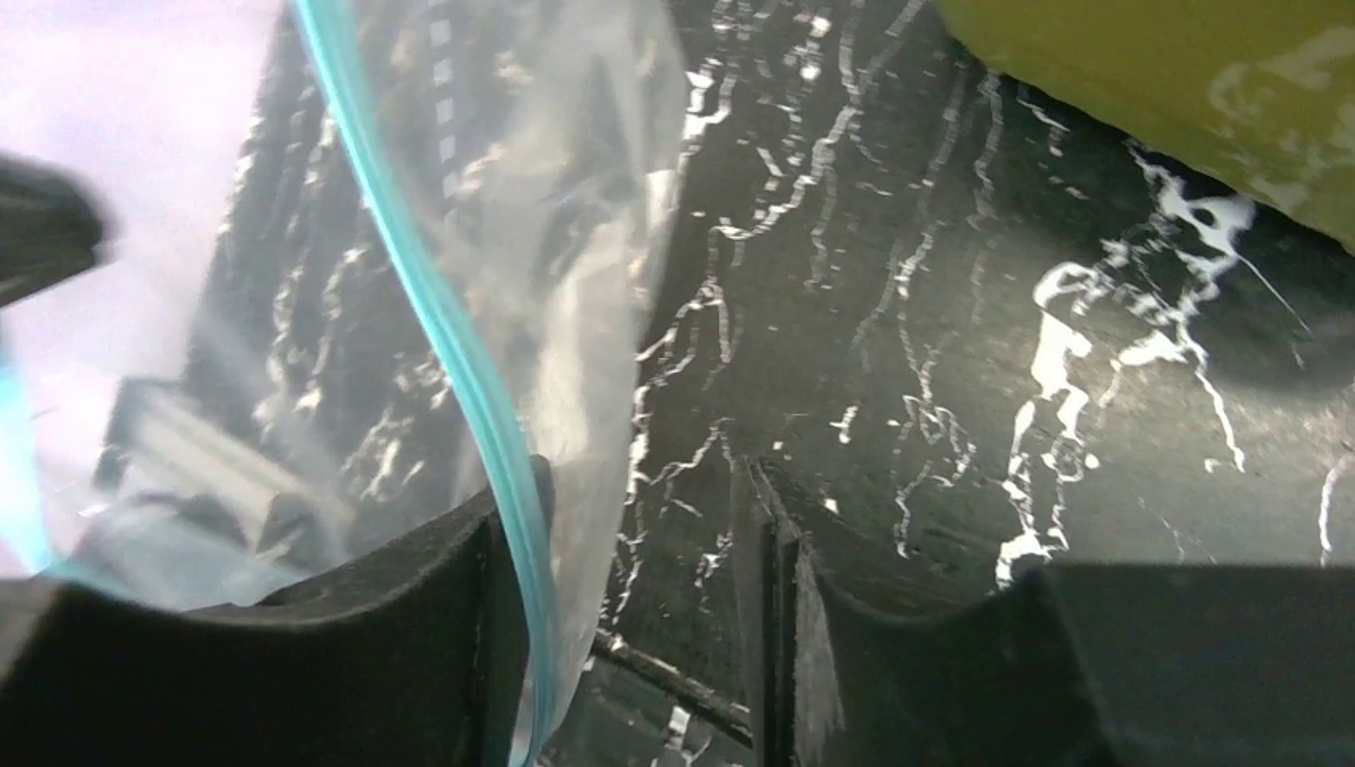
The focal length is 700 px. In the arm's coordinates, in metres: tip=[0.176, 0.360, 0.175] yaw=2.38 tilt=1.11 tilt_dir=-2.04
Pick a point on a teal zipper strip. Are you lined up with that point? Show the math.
Teal zipper strip: pixel (515, 504)
Going straight down, the gripper lands at: (845, 480)
Gap right in the picture ≈ -0.004 m
Gap up in the picture ≈ -0.007 m
Picture right, in the arm's axes = (cos(yaw), sin(yaw)) = (cos(2.38), sin(2.38)) = (-0.724, 0.690)
Picture up, in the arm's axes = (-sin(yaw), cos(yaw)) = (-0.690, -0.724)
Move = gap right × picture right + gap up × picture up = -0.004 × (-0.724, 0.690) + (-0.007) × (-0.690, -0.724) = (0.008, 0.002) m
Goal = tip + move = (0.176, 0.360) + (0.008, 0.002) = (0.184, 0.362) m
Length of the move = √(0.008² + 0.002²) = 0.008 m
Lined up (within 0.02 m)? 0.008 < 0.02, so yes
